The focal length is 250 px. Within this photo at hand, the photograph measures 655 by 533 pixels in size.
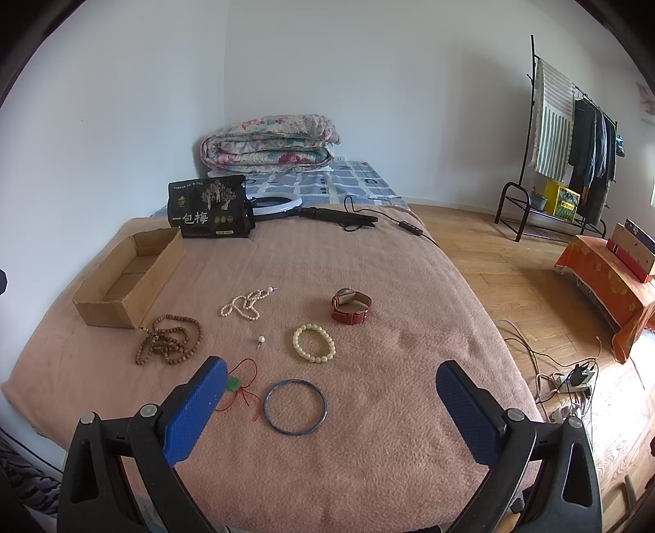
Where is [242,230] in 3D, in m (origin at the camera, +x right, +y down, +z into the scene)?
(-0.207, -0.130, 0.569)

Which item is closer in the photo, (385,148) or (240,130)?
(240,130)

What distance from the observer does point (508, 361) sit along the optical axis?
11.86 inches

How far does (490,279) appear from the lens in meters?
1.039

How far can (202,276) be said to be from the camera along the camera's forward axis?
0.445 meters

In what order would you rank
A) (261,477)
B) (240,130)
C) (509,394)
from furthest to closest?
(240,130) > (509,394) > (261,477)

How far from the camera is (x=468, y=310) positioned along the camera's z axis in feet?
1.271

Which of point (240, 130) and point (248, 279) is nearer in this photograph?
point (248, 279)

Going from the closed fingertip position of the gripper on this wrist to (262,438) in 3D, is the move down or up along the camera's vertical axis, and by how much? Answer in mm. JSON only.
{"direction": "down", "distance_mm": 124}

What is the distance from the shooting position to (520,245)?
4.545ft

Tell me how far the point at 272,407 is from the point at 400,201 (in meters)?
0.822

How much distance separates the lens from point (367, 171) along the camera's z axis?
133.6cm

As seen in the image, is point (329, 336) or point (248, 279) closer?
point (329, 336)

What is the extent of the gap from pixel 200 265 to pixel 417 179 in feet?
5.722

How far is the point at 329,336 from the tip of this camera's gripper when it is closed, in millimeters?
215

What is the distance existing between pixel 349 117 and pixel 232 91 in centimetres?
85.8

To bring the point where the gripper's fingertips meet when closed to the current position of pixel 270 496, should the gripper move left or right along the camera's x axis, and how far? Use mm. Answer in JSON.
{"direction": "left", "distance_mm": 56}

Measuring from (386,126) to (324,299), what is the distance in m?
1.630

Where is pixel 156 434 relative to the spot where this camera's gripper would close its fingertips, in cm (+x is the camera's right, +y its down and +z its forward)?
(-5.5, 1.0, -7.5)

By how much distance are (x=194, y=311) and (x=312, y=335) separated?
198 mm

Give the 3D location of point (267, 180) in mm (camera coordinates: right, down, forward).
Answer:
(-295, -500, 1110)

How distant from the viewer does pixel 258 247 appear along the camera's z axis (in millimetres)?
537

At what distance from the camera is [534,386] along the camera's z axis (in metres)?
0.562

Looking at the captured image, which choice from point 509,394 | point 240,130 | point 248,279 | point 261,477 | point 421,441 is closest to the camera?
point 261,477

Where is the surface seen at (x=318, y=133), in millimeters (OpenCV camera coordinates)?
(-54, -748, 1091)

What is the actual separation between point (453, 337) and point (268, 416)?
27.4 centimetres

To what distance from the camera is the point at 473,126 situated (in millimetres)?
1426
